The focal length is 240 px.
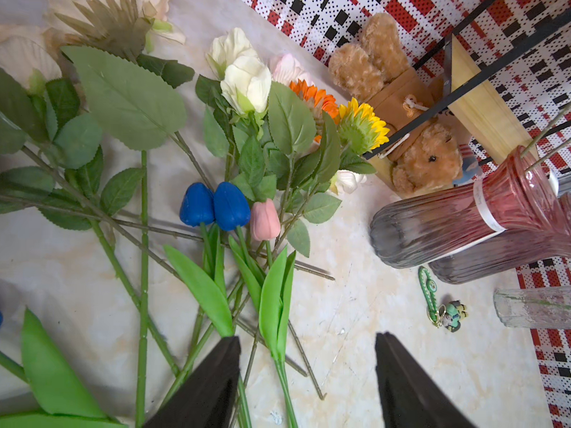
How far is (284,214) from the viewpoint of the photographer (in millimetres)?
320

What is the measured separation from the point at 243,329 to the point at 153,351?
0.08 metres

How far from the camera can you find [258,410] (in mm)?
250

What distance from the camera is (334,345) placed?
1.014 ft

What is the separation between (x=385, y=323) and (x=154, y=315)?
1.008 feet

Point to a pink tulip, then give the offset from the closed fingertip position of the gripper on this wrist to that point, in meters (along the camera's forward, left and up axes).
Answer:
(264, 220), offset (0.168, 0.030, 0.043)

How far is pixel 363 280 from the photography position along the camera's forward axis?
0.36 meters

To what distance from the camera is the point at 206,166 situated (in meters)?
0.30

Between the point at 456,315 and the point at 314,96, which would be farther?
the point at 456,315

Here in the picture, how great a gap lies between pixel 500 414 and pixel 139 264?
64.5 cm

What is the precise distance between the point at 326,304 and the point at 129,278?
0.732 ft

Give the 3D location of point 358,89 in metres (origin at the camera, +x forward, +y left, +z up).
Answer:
(0.411, -0.130, 0.205)

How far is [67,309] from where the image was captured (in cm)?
21.2

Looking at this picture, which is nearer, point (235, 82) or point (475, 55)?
point (235, 82)

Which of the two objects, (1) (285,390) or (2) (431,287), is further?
(2) (431,287)

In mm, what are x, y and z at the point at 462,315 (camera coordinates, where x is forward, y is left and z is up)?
(419, -328, -176)

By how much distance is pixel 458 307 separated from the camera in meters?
0.42

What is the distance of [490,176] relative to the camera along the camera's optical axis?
0.859 ft
